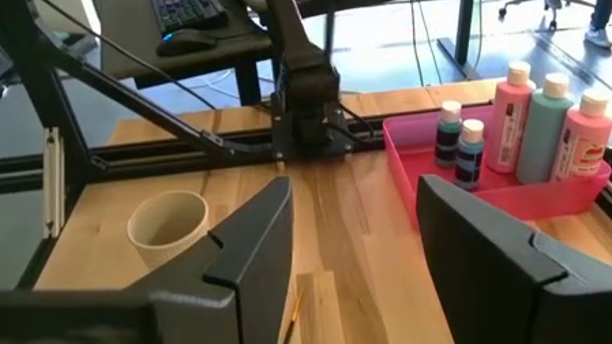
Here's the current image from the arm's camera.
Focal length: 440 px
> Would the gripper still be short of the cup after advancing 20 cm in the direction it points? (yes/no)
yes
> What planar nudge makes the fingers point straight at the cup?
left by 18 cm and down by 23 cm
